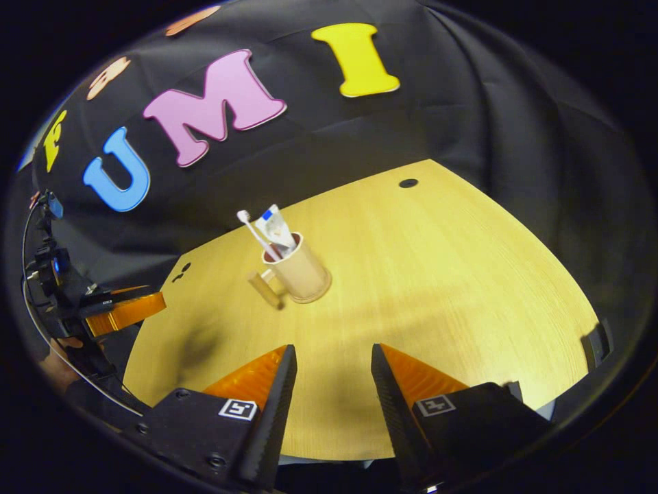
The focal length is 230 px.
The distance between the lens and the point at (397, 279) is 32.9 centimeters.
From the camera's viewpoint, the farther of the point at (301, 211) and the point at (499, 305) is the point at (301, 211).
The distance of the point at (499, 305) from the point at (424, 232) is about 21.1 centimeters.
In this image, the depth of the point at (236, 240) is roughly 69.6 centimeters.
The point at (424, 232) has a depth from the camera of 38.6 centimeters.
